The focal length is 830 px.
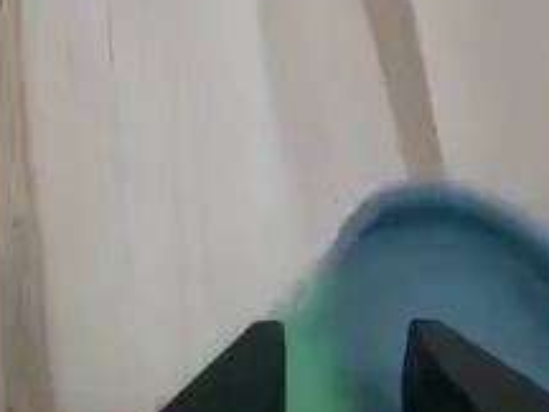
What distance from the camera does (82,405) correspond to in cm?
23.2

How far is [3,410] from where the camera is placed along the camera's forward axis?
239 mm

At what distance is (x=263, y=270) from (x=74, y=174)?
0.223ft

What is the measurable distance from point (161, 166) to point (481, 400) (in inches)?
6.78

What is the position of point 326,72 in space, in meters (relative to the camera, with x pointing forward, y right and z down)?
(0.233, 0.015, -0.038)

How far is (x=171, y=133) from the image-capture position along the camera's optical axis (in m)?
0.243

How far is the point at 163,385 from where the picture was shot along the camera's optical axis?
22.7 centimetres

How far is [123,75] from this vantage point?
25.2cm

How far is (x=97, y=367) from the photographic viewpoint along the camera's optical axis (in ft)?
0.766

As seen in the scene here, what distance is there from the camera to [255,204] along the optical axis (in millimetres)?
231

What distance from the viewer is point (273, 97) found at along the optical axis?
237 mm

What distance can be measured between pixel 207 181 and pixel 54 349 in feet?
0.217

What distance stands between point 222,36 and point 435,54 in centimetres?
6.3

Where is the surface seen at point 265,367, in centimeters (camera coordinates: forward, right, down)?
(8.8, -0.1, 1.7)

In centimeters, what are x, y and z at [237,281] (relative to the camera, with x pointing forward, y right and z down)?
(22.7, -1.0, 2.1)

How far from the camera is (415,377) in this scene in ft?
0.334
